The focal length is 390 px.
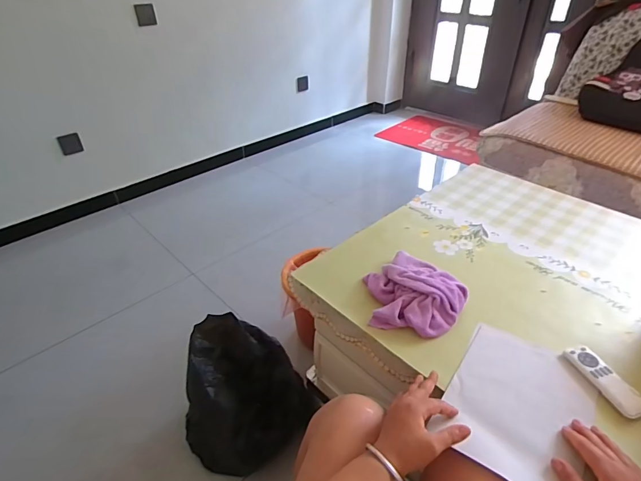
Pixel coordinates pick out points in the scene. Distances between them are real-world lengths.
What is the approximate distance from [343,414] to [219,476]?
564 millimetres

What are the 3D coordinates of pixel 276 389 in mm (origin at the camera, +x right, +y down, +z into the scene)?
(-110, 376, 985)

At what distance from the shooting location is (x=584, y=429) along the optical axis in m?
0.538

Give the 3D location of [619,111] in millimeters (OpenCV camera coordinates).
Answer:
(1248, -538, 1618)

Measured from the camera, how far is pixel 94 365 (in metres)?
1.313

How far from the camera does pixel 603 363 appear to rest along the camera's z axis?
0.624m

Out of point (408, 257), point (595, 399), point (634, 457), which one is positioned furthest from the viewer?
point (408, 257)

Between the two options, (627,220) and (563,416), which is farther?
(627,220)

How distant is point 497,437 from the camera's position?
54.6cm

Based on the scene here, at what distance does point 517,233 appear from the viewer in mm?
937

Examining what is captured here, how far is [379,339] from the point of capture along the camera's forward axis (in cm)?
67.7

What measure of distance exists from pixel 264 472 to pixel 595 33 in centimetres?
223.4

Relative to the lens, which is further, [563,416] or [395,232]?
[395,232]

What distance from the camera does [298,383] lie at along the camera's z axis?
0.992 metres

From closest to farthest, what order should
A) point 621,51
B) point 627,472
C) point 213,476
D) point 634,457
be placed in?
point 627,472
point 634,457
point 213,476
point 621,51

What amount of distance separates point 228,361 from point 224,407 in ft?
0.365

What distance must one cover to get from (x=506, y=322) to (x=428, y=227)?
12.63 inches

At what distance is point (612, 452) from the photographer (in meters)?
0.494

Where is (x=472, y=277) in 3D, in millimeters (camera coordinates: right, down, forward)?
(317, 78, 809)

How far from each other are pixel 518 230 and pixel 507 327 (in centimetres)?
33.8

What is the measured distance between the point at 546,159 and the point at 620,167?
0.773ft

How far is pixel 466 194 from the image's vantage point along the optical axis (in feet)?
3.559
